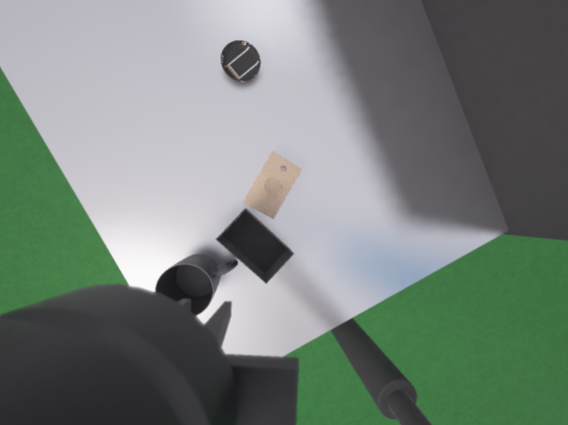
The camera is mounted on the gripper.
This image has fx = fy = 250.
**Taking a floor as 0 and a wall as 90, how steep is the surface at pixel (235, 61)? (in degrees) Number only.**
0

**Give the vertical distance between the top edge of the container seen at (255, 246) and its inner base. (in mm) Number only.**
65

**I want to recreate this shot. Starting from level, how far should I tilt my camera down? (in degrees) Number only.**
84

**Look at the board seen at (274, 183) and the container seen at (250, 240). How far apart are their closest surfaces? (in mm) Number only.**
7

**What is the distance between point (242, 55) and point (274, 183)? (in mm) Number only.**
244

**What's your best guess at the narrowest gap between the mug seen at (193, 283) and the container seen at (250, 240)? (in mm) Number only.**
6

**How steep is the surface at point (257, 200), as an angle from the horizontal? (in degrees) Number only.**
0

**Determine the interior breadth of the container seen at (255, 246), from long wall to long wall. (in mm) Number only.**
68

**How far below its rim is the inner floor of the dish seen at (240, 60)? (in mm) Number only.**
9

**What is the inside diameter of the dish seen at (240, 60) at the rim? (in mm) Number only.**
69

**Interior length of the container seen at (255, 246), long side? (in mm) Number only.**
112

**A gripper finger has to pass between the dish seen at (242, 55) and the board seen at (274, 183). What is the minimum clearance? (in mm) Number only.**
134

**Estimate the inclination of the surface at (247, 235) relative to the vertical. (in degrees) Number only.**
90

